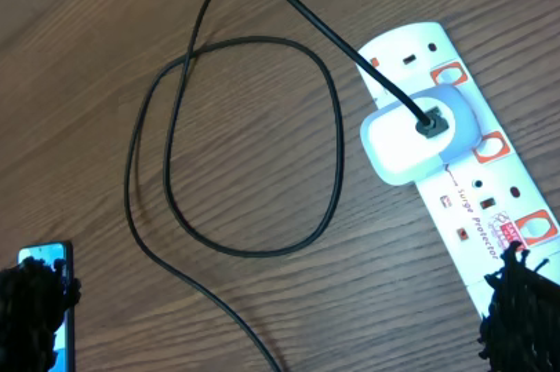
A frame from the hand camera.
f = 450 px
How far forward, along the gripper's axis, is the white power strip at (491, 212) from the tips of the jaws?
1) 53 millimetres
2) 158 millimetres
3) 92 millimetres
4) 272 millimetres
2

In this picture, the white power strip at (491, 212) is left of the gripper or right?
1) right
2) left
1

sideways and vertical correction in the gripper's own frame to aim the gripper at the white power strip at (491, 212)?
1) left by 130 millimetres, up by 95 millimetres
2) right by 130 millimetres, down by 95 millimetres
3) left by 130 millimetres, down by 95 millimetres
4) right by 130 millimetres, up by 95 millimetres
2

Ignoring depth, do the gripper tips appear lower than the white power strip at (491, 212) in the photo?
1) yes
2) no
1

